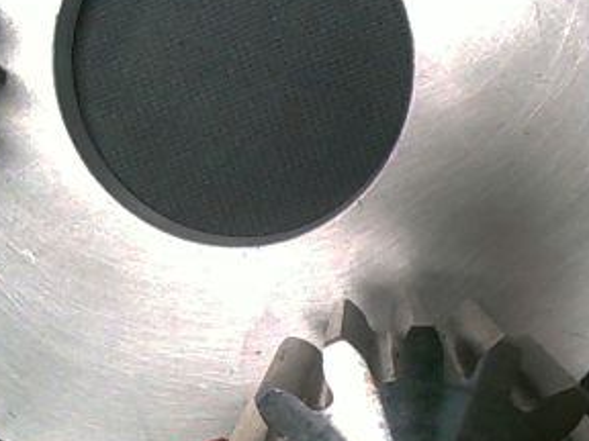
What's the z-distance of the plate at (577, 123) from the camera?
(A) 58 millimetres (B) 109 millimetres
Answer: (B) 109 millimetres
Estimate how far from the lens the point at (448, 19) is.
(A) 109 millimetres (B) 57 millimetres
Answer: (A) 109 millimetres
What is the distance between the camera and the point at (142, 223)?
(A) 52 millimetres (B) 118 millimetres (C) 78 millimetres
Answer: (B) 118 millimetres
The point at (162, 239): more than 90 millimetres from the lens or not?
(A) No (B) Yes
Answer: (B) Yes
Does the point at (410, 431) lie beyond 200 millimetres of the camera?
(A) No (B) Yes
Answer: (A) No
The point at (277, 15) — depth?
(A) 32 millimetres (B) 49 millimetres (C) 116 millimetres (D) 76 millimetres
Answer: (C) 116 millimetres
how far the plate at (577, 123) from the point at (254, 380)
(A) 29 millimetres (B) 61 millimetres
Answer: (B) 61 millimetres
